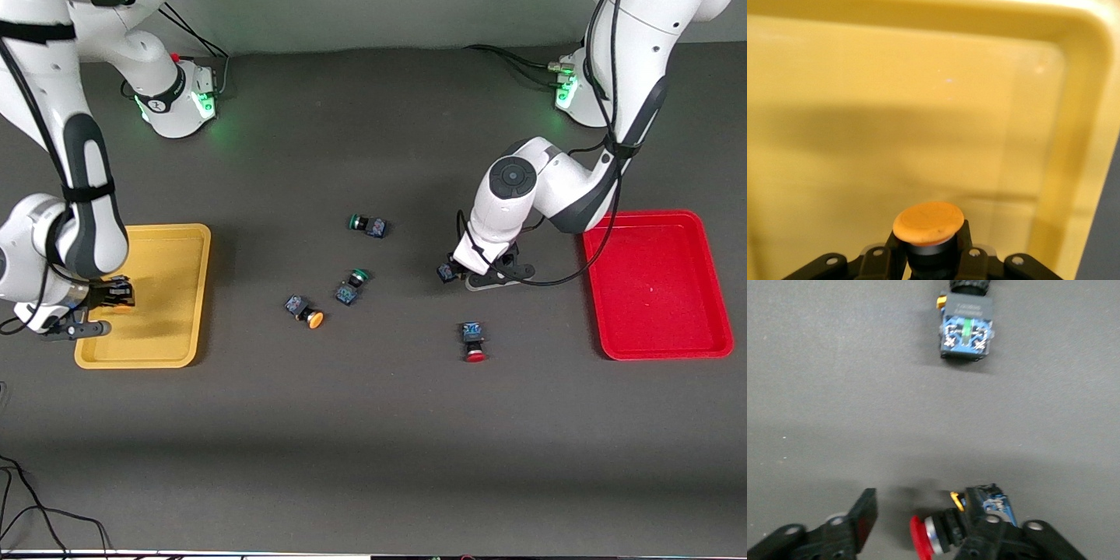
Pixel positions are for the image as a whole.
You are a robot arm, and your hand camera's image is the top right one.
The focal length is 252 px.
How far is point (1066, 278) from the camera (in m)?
0.164
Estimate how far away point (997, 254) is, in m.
0.193
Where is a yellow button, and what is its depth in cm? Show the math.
Pixel: (930, 224)
Endpoints: (893, 224), (962, 224)
Span in pixels = 962 − 893 = 69 px
Actual span ≈ 3.7 cm
Depth = focal length × actual span / span in pixels = 252 × 3.7 / 69 = 13.5 cm
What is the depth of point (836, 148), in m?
0.171
